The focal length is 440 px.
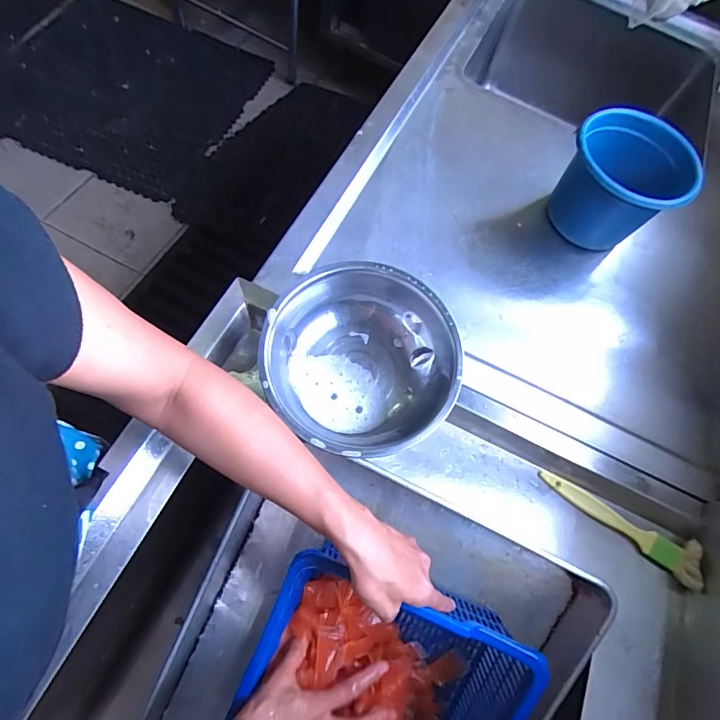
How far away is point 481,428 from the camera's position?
570 millimetres

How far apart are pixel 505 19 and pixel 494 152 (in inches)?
25.22

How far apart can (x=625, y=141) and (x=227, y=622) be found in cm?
87.4

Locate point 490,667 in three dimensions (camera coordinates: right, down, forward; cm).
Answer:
(14.6, 34.5, 49.4)

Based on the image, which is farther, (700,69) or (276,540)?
(700,69)

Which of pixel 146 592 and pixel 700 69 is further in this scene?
pixel 700 69

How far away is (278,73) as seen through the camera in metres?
2.007

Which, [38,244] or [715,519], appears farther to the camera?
[715,519]

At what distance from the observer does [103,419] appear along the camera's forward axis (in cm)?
56.0

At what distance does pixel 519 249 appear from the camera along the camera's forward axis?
708 millimetres

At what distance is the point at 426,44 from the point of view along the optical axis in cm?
88.9

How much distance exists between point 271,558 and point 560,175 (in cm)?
76.1

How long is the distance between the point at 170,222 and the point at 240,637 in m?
1.421

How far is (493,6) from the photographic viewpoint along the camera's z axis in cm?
107.9

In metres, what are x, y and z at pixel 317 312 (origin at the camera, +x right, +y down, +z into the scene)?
(-0.053, -0.060, 0.556)

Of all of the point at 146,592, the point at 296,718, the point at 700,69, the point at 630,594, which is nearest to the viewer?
the point at 296,718

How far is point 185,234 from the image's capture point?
157.0 centimetres

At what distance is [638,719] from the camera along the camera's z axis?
0.473 m

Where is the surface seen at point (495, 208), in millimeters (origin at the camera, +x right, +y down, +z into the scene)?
(225, -252, 732)

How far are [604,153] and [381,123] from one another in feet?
1.197

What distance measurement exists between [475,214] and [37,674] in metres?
0.728

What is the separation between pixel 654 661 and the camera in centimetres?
50.4

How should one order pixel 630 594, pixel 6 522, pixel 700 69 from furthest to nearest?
pixel 700 69 > pixel 630 594 > pixel 6 522
